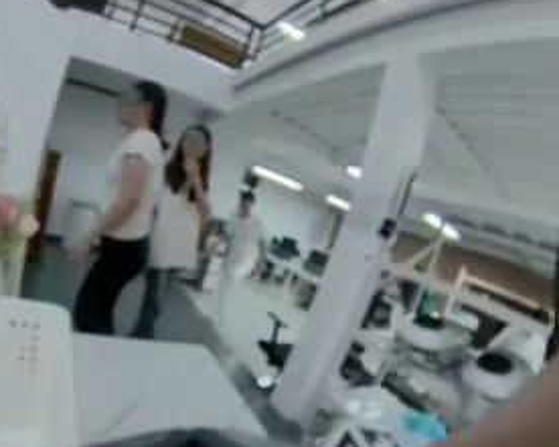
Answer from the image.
The photo places point 365,174 at a depth of 1.9 m.
The photo places point 436,379 at a depth of 1.4 m.
The photo places point 65,81 at a depth of 3.1 m.
The photo places point 213,87 at a depth of 3.5 m.
The photo places point 280,87 at a depth of 2.9 m.
The photo places point 37,304 at a depth of 0.3 m.
